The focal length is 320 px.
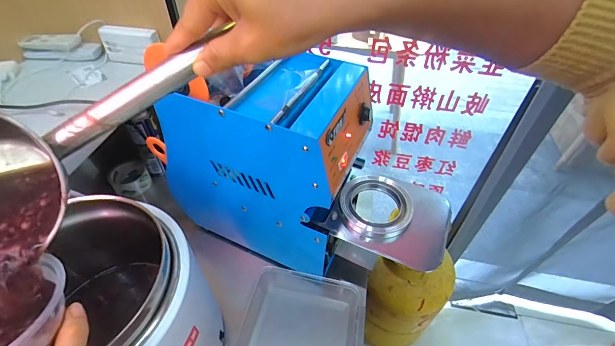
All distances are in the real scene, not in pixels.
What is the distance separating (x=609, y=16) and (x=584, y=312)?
1.70 metres

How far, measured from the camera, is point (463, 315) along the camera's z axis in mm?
1395

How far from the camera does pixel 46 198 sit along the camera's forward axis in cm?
26.5

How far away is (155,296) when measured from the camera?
38.3 centimetres

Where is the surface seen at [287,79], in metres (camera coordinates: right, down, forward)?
(-0.033, -0.153, 0.517)

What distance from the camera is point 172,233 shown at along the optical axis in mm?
433

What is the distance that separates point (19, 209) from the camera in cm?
25.8

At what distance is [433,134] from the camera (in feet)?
3.03

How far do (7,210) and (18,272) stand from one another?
0.190 ft

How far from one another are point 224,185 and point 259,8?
422 millimetres

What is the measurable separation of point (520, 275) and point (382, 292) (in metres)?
0.77

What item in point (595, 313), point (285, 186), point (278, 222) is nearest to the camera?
point (285, 186)

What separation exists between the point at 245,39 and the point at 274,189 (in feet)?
1.09

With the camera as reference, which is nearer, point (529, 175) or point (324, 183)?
point (324, 183)

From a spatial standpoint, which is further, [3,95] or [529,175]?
[529,175]

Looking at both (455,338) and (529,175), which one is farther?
(529,175)

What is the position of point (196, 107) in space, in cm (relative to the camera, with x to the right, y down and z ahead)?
(-16.0, -9.4, 45.7)

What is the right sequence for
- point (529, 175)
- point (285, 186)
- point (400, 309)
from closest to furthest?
point (285, 186) < point (400, 309) < point (529, 175)

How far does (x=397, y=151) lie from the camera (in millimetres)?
1007

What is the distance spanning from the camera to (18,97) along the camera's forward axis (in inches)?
24.06

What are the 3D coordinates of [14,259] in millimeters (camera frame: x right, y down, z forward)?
(-213, 63, 230)

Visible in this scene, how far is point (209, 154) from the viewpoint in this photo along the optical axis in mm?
523

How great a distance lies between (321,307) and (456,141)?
0.62 meters
